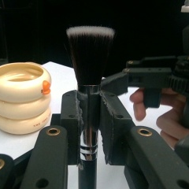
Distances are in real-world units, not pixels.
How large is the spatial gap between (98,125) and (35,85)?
0.590 feet

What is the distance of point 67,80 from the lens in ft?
1.571

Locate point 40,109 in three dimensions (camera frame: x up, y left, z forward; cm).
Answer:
(-2.5, 8.8, 26.9)

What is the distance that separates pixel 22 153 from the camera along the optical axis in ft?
0.812

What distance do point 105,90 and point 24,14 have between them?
1452 mm

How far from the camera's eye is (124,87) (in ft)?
0.632

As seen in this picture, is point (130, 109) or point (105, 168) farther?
point (130, 109)

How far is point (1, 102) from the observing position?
24.3 centimetres

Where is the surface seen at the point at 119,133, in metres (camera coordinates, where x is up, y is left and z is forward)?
(-0.016, -0.010, 0.072)

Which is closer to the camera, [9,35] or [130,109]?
[130,109]

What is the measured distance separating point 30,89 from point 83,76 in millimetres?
180

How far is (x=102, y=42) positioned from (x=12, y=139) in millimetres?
253

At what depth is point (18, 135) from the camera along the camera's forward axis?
0.275 metres

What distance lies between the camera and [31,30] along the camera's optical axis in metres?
1.372

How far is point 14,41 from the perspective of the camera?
142.4 centimetres

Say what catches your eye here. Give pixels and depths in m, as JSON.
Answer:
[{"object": "brush", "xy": [89, 98], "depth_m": 0.084}]

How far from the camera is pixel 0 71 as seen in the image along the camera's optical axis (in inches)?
10.70

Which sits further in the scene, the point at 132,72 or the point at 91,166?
the point at 132,72
